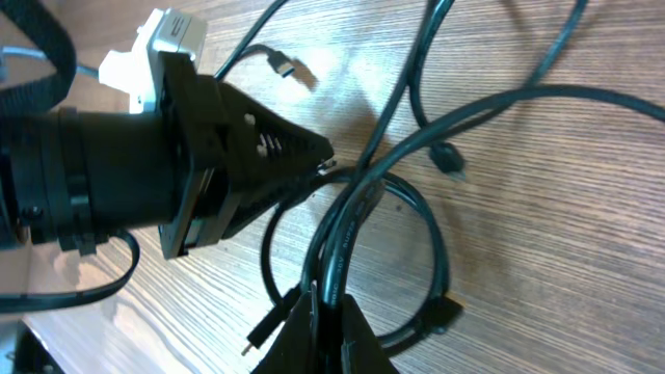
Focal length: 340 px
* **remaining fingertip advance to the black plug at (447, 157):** 13.6 centimetres
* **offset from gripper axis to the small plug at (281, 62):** Left by 4.5 centimetres, up by 4.7 centimetres
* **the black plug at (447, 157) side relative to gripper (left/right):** Right
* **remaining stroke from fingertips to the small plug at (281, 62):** 24.9 centimetres
